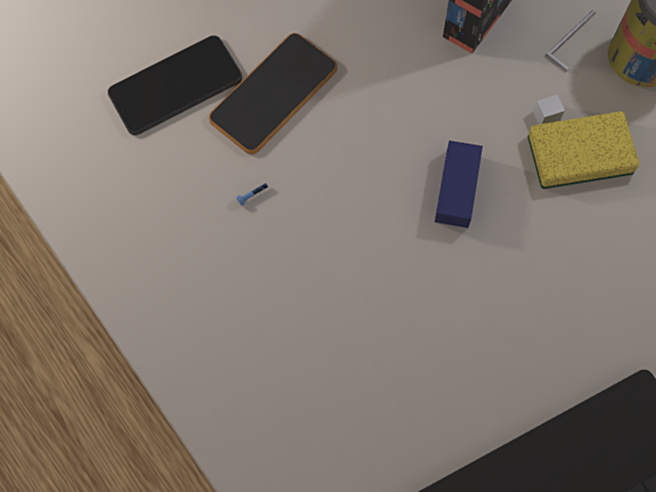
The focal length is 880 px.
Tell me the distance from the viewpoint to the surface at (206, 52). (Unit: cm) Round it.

101

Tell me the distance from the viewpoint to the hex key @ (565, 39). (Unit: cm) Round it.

100

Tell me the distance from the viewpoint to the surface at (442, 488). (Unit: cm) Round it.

83

